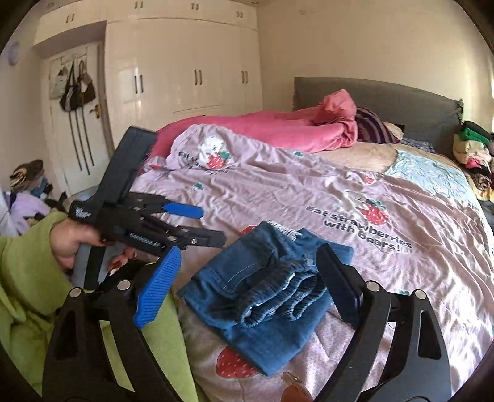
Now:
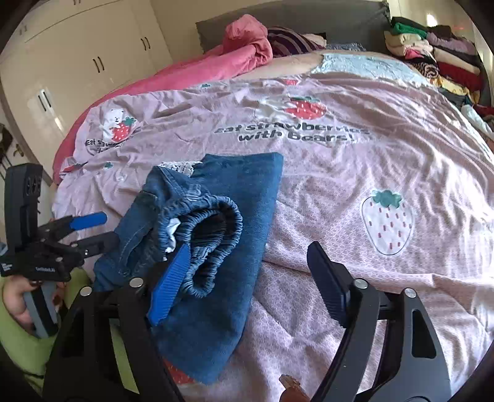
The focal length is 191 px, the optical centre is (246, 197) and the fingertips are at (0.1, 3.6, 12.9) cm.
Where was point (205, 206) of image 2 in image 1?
[314, 271]
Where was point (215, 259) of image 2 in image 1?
[307, 301]
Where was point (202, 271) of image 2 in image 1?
[297, 305]
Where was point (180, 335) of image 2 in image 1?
[259, 341]
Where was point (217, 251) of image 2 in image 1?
[309, 297]
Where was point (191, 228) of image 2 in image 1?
[301, 280]
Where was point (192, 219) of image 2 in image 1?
[303, 275]
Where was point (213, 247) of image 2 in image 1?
[307, 294]
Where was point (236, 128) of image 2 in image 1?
[323, 212]
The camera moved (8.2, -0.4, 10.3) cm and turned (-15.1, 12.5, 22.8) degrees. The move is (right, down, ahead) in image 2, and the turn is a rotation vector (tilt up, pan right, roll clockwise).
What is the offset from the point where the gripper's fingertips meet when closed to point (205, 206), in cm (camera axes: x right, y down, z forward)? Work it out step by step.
Match in image 1: (314, 271)
Lens distortion: too large to triangulate
Depth: about 13.5 cm
Right of the camera = (x - centre x) * depth / focal length = (205 - 246) * 13.5 / 191 = -2.9 cm
Down from the camera = (y - centre y) * depth / focal length = (206 - 197) * 13.5 / 191 = 0.6 cm
From the fingertips = (right, down, depth) - fingertips = (-2.9, 0.6, 13.5) - (0.1, 3.6, 12.9) = (-3.0, -3.0, 0.6) cm
Would the fingertips close on that exact spot? no
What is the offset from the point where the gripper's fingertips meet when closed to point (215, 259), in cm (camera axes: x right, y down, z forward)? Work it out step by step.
Match in image 1: (307, 301)
Lens distortion: too large to triangulate
Depth: about 13.2 cm
Right of the camera: about -2.2 cm
Down from the camera: about 4.5 cm
From the fingertips = (right, down, depth) - fingertips = (-2.2, 4.5, 13.2) - (0.1, 3.6, 12.9) = (-2.3, 0.9, 0.3) cm
Would the fingertips close on that exact spot? maybe
